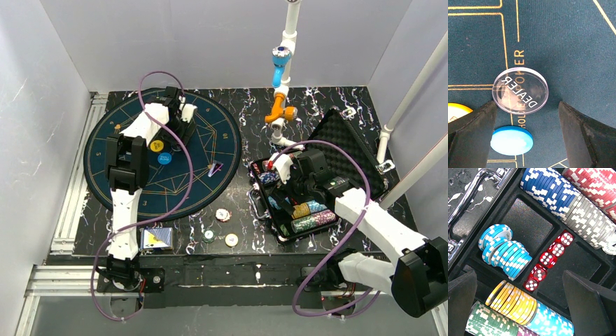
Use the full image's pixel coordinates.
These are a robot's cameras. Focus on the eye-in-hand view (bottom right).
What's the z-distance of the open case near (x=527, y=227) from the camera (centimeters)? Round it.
21 cm
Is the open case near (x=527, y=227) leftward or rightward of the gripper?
Right
